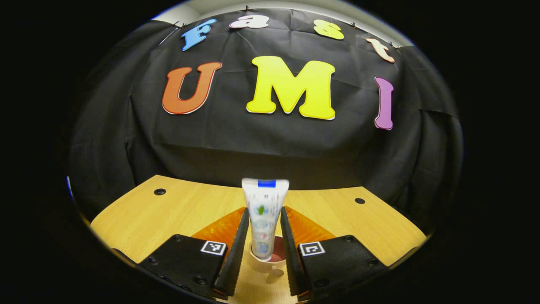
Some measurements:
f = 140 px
* **pixel <367, 222> distance from viewpoint:** 0.290 m
* **greater camera distance (the light wooden desktop at <169, 211>, the toothpaste at <264, 213>):** The light wooden desktop
* **depth of pixel <260, 103>:** 0.466 m
* **pixel <235, 93> camera distance:** 0.457 m
* **pixel <313, 109> depth estimate:** 0.463 m
